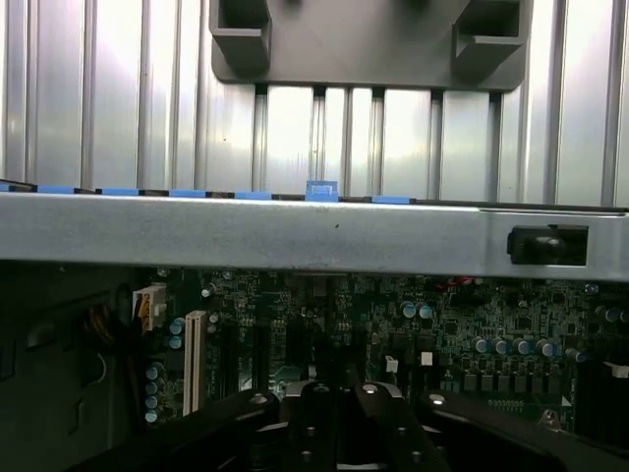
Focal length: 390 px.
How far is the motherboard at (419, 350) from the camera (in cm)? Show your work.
Real size ≈ 28.0 cm
Edges: (145, 347), (589, 352)
Size in pixels = √((589 − 145)² + (352 − 347)²) = 444 px
Depth = focal length × real size ÷ size in pixels = 390 × 28.0 ÷ 444 = 24.6 cm
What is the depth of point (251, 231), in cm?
9.3
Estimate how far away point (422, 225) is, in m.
0.093
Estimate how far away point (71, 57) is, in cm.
26.3
